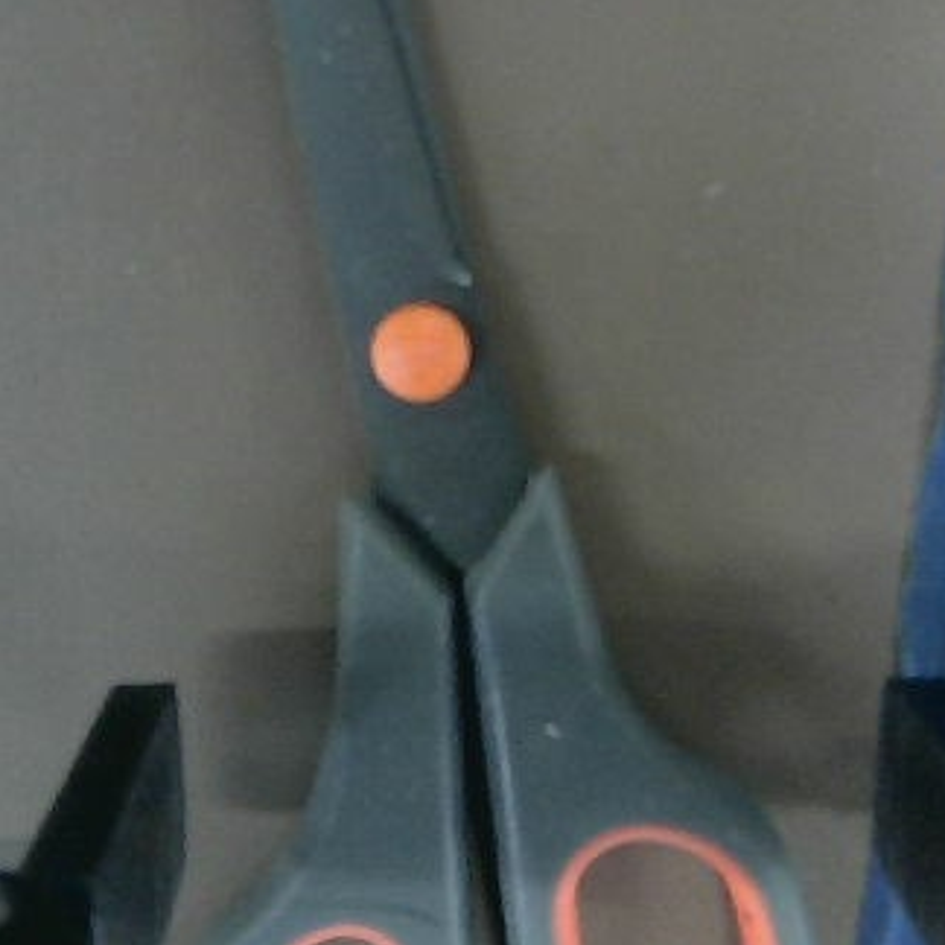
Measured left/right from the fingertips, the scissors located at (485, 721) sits 0.5 centimeters to the left.
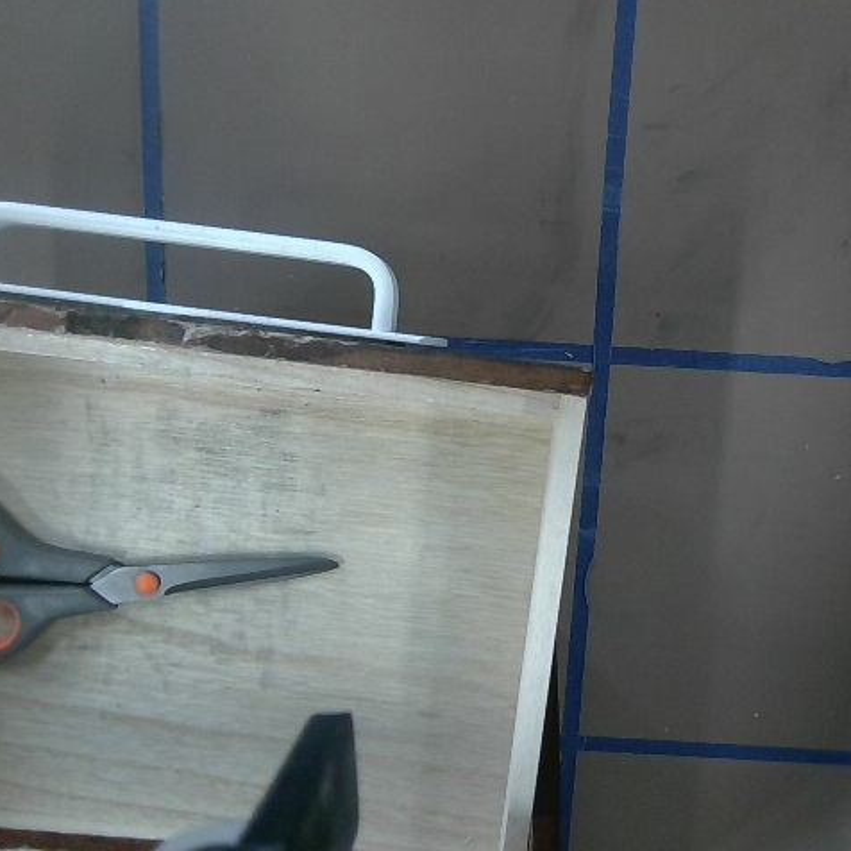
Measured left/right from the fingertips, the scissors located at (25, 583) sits 22.4 centimeters to the left.
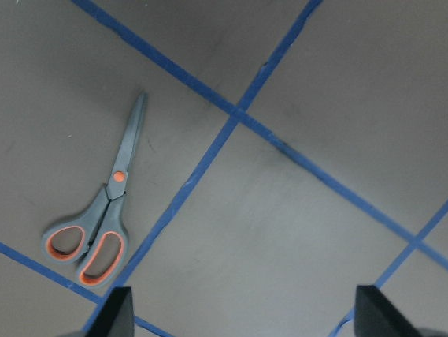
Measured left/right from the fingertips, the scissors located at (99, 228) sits 11.9 centimeters to the left.
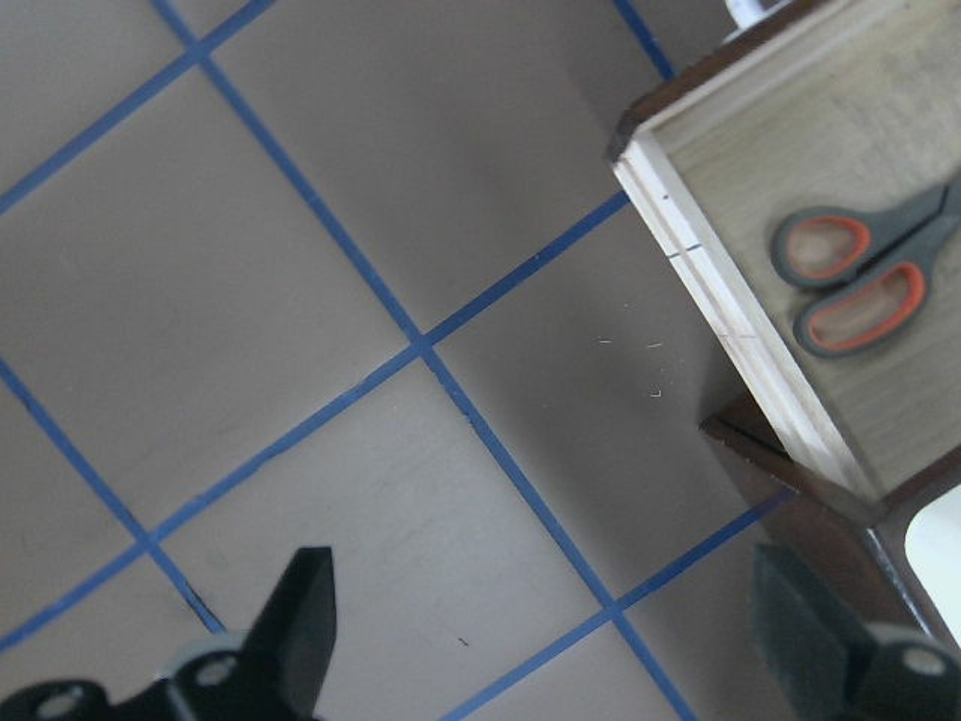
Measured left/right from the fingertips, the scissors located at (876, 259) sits 18.5 centimeters to the right.
